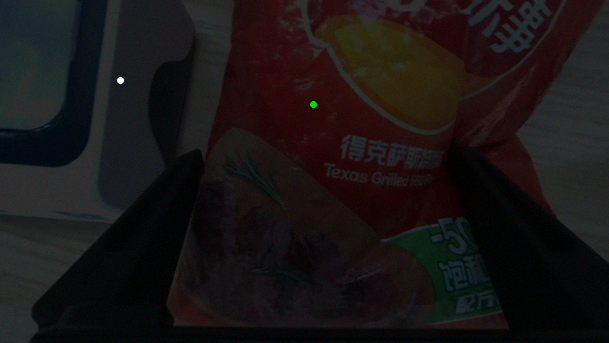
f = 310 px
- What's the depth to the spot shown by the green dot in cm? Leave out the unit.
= 8.8
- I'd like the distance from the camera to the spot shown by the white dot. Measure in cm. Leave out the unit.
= 10.9
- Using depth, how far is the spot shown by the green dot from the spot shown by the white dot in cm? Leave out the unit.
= 7.1
